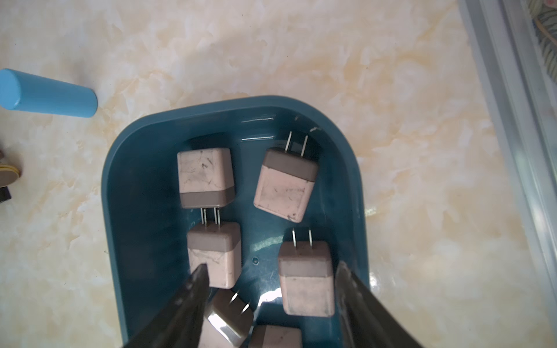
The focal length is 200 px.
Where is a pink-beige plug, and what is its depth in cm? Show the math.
Location: (289, 172)
Endpoints: (261, 166), (314, 183)
Size in pixels = sqrt((314 - 261)**2 + (183 - 166)**2) = 56 px
Real size ~ 4.1 cm
Depth = focal length * real size / size in pixels = 200 * 4.1 / 56 = 14.6 cm
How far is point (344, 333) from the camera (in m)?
0.087
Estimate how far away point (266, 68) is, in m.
0.168
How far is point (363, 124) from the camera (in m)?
0.157
